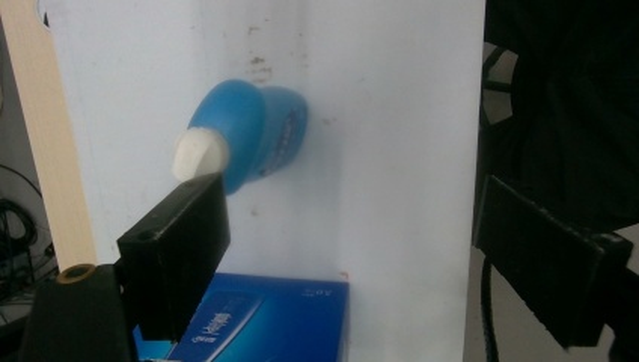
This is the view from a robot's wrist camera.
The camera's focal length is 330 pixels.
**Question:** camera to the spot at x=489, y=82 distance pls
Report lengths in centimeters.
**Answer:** Estimated at 82.4 cm.

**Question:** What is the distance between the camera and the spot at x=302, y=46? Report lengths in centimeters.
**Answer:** The depth is 35.7 cm.

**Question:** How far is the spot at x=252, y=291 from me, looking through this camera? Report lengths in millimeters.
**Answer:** Depth: 391 mm.

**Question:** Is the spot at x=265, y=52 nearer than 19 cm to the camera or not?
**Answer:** Nope.

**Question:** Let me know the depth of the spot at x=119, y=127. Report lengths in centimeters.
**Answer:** Around 41.6 cm.

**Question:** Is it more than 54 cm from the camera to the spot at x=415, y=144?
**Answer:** Nope.

